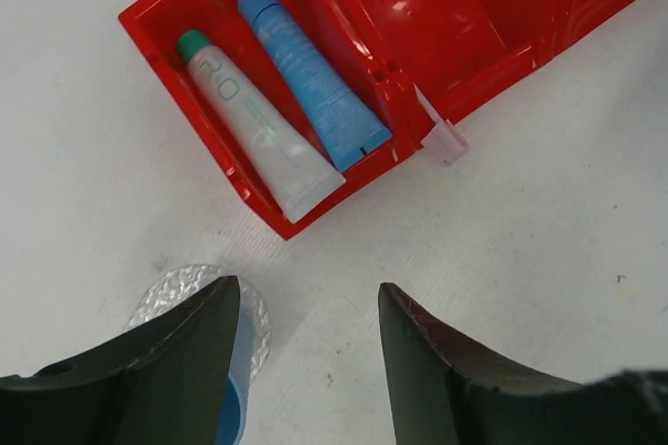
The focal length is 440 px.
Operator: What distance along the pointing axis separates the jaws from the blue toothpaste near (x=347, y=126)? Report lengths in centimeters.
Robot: 17.8 centimeters.
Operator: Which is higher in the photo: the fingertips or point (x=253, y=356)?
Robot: The fingertips.
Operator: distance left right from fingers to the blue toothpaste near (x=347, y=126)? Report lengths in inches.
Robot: Right by 0.8 inches.
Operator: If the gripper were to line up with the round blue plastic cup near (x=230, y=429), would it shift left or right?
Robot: Left.
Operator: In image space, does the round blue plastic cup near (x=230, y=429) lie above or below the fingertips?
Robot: Below.
